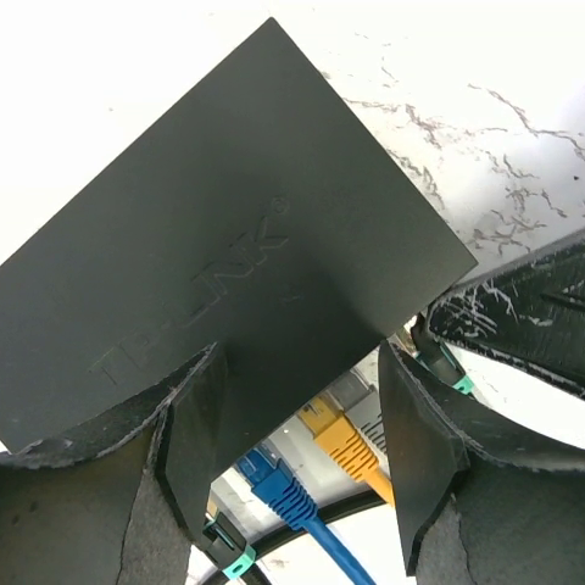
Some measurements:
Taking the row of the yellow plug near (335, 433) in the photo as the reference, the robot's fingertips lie above it.
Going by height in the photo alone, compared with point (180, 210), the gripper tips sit lower.
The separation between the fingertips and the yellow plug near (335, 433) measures 3 centimeters.
